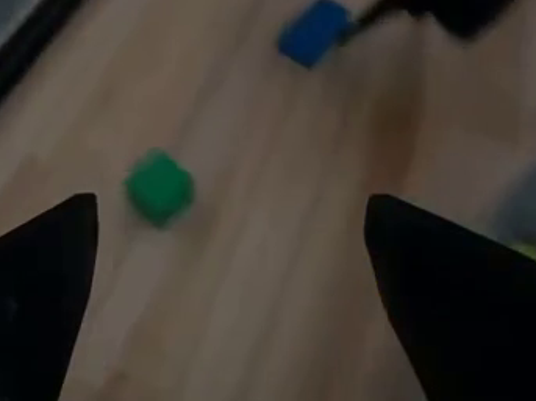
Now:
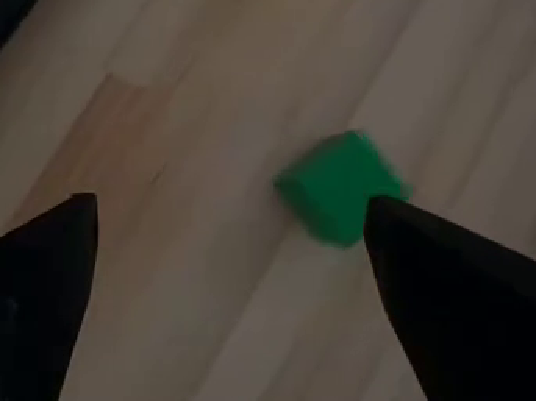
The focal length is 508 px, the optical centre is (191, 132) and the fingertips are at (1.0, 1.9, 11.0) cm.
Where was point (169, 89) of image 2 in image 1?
[62, 156]
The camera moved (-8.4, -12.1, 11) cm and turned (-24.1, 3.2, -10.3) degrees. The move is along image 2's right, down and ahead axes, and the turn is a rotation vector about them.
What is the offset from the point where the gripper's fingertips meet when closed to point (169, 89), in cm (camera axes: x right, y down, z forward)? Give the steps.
Match in image 1: (62, 156)
Lens distortion: small
With the camera's turn undone = (62, 156) rotated by (24.1, -3.2, 10.3) degrees = (37, -97)
Shift in y = -97 - 89 = -186 px
Pixels from centre = -97 - 132 = -229 px
Depth = (focal length * move down - pixels from centre * move ahead) / shift = (508 * (-12.1) - (-229) * 11) / (-186) = (-6146.8 - (-2519)) / (-186) = -3627.8 / (-186) = 19.5 cm
Right of the camera = (x - centre x) * depth / focal length = (169 - 191) * 19.5 / 508 = -0.8 cm
Down from the camera = (y - centre y) * depth / focal length = (89 - 132) * 19.5 / 508 = -1.7 cm
From the fingertips = (right, down, depth) - fingertips = (-0.8, -1.7, 19.5) - (1.0, 1.9, 11.0) = (-1.8, -3.6, 8.5) cm
Would the fingertips close on that exact spot? no
